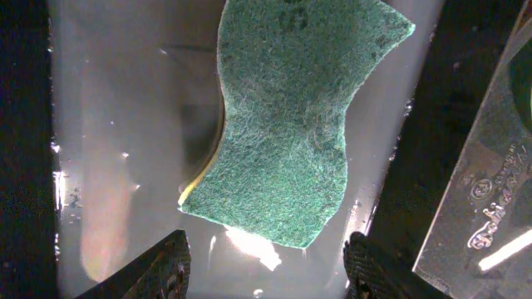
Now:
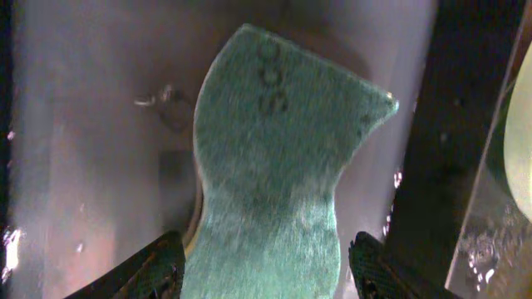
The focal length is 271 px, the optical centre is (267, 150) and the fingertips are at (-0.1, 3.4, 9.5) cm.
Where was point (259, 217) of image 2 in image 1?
[275, 129]
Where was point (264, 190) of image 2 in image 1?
[281, 105]
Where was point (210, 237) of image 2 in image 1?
[231, 147]
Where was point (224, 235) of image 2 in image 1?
[244, 146]
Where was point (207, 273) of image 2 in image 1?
[228, 179]
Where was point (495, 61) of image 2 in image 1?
out of view
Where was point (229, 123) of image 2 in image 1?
[250, 38]
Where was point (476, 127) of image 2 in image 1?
[490, 51]
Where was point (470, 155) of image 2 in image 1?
[479, 83]
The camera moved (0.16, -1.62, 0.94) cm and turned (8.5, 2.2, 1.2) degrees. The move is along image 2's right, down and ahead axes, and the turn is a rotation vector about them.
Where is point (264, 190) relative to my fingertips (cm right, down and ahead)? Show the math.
In image 1: (281, 105)
Lens distortion: small
Without the rotation = (281, 105) rotated by (-8.5, -2.2, -1.2) degrees = (270, 145)
Parallax in y = 145 - 190 = -45 px
Pixels from centre = 145 - 150 = -5 px
Depth = (focal length × move down - pixels from centre × move ahead) / parallax = (271 × (-1.62) - (-5) × 0.94) / (-45) = (-439.02 - (-4.7)) / (-45) = -434.32 / (-45) = 9.7 cm
Right of the camera = (x - centre x) × depth / focal length = (264 - 267) × 9.7 / 271 = -0.1 cm
Down from the camera = (y - centre y) × depth / focal length = (190 - 150) × 9.7 / 271 = 1.4 cm
Offset = (right, down, depth) - fingertips = (-0.1, 1.4, 9.7) - (-0.1, 3.4, 9.5) = (0.0, -2.0, 0.2) cm
Between the fingers? maybe
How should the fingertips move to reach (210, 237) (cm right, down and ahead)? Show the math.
In image 1: (231, 147)
Lens distortion: small
Without the rotation = (231, 147) rotated by (-8.5, -2.2, -1.2) degrees = (220, 188)
Parallax in y = 188 - 237 = -49 px
Pixels from centre = 188 - 150 = 38 px
Depth = (focal length × move down - pixels from centre × move ahead) / parallax = (271 × (-1.62) - 38 × 0.94) / (-49) = (-439.02 - 35.72) / (-49) = -474.74 / (-49) = 9.7 cm
Right of the camera = (x - centre x) × depth / focal length = (210 - 267) × 9.7 / 271 = -2.0 cm
Down from the camera = (y - centre y) × depth / focal length = (237 - 150) × 9.7 / 271 = 3.1 cm
Offset = (right, down, depth) - fingertips = (-2.0, 3.1, 9.7) - (-0.1, 3.4, 9.5) = (-1.9, -0.3, 0.2) cm
Between the fingers? yes
